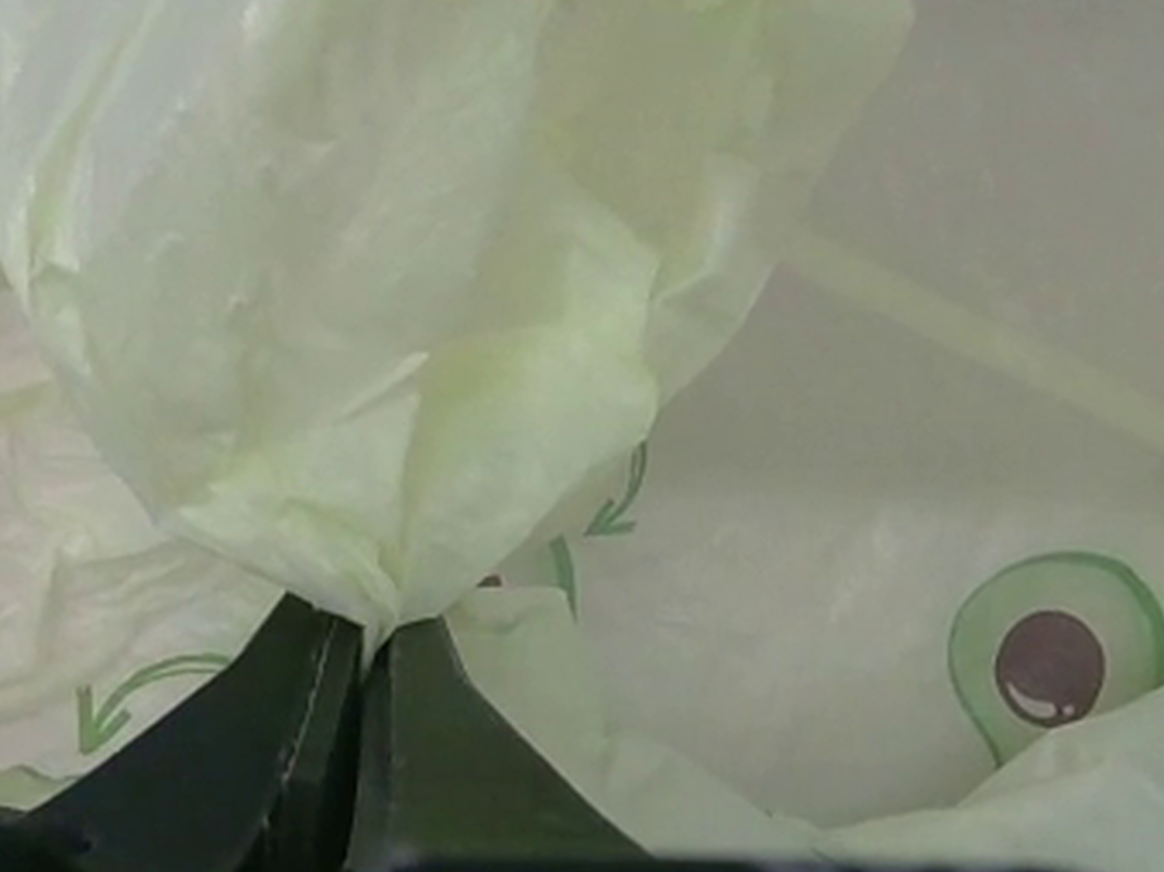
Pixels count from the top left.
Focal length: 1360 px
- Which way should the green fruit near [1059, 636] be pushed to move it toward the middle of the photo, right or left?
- Left.
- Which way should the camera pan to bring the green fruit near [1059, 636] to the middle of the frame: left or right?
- Right.
